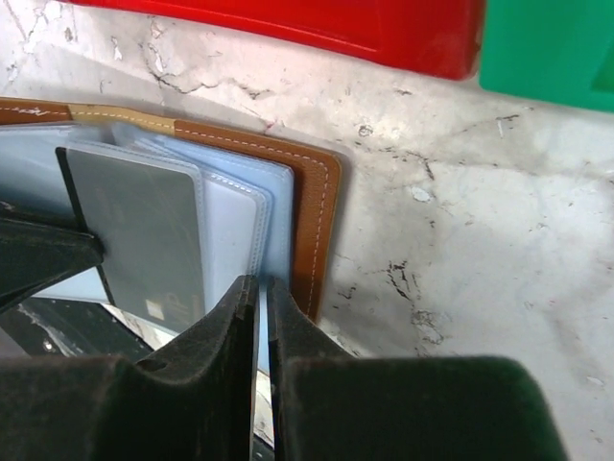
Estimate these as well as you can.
- If I'm looking into the lens and want the dark grey credit card located at (141, 231) moved next to the pale blue sleeve located at (275, 231), do I move it to my right or left?
- Left.
- Dragging the mouse pointer from the pale blue sleeve located at (275, 231) to the dark grey credit card located at (141, 231) in this image, which way would it move, left or right?
- Left.
